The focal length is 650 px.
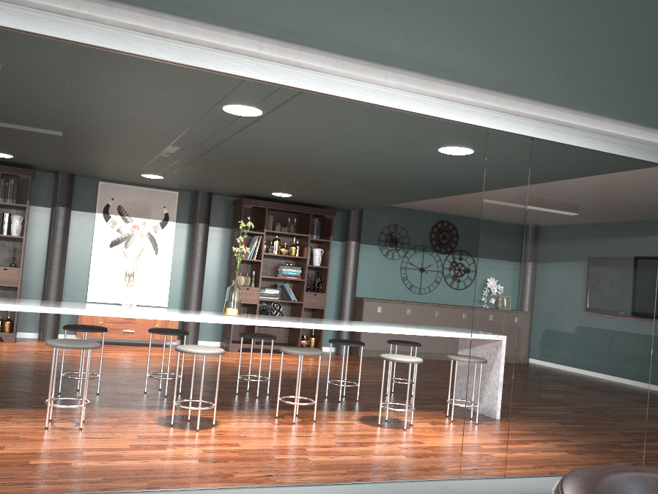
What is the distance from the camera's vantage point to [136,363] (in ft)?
21.5

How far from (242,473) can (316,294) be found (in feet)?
17.9

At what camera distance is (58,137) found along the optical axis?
254cm

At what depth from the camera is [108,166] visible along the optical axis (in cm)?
691

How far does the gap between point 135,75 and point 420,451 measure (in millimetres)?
2829

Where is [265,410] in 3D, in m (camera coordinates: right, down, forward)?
(-0.48, 1.24, 4.92)

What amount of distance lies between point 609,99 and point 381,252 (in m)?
6.59

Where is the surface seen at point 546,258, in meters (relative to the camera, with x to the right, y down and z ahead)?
(1.16, 0.06, 3.51)

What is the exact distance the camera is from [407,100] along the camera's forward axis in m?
3.15

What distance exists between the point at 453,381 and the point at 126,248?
435cm

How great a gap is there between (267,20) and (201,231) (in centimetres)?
601

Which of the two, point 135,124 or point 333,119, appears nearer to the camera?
point 333,119

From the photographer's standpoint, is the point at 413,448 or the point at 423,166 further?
the point at 423,166

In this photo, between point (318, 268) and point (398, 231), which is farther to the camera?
point (398, 231)

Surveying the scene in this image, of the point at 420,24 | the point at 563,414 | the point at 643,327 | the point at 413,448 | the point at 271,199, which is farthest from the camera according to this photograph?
the point at 271,199

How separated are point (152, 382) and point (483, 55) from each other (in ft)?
13.4

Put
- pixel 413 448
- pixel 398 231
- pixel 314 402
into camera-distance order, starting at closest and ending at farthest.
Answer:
1. pixel 413 448
2. pixel 314 402
3. pixel 398 231

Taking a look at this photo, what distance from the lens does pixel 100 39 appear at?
258 centimetres

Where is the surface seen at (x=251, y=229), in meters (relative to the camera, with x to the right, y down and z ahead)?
(-1.06, -0.23, 8.85)

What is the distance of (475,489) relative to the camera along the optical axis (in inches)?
130

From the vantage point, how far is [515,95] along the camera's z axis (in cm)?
332

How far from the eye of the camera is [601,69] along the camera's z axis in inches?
111

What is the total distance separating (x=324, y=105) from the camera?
3780mm
